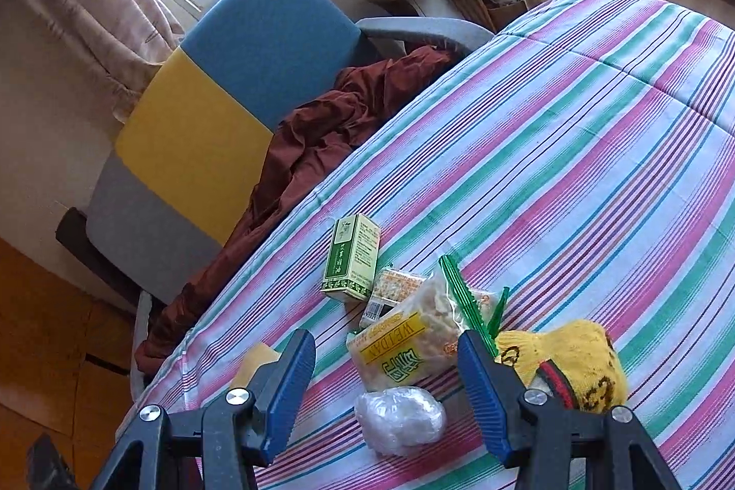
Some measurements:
(1) Is the box at (348, 279) small enough across to fit a 0.7 inches opening?
Solution: No.
(2) The striped cloth at (605, 164) — depth (inches)? Roughly is fine. Use a full sentence.
Solution: Seen from the camera, the striped cloth at (605, 164) lies at a depth of 7 inches.
(3) What's the biggest dimension of the box at (348, 279) (inches)? Roughly is fine. Use a full sentence.
Solution: The object referred to as the box at (348, 279) is roughly 3 inches long.
(4) At what distance from the camera does the box at (348, 279) appear (inches)? Roughly is fine. Use a full sentence.
Solution: The depth of the box at (348, 279) is 9 inches.
